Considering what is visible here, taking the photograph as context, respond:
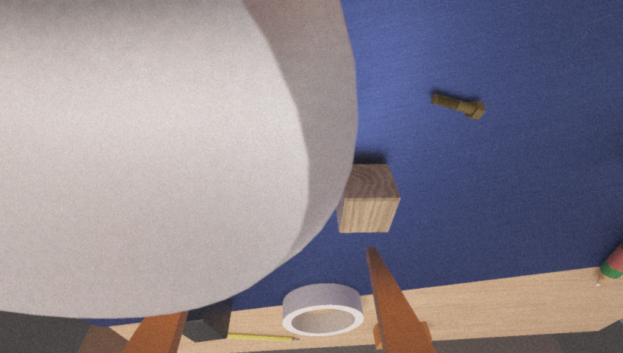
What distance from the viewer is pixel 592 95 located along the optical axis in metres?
0.168

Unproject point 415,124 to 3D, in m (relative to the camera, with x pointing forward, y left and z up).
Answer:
(0.177, -0.066, 0.033)

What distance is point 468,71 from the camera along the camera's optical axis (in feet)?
0.508

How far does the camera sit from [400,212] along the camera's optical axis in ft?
0.776

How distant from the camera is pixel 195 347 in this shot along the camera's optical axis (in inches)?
17.50

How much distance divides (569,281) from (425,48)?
37.7 cm

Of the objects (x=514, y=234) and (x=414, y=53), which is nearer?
(x=414, y=53)

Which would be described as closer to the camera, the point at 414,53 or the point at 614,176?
the point at 414,53

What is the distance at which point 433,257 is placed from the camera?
0.948 feet

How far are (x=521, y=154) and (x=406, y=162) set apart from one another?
8.1cm

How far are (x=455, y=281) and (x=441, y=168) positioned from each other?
19.3 cm

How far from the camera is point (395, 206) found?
176 millimetres

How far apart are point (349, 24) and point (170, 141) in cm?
14.1

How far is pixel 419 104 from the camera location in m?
0.167

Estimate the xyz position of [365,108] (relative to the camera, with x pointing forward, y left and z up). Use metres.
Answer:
(0.167, -0.032, 0.041)

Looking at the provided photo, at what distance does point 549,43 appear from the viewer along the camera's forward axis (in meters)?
0.146
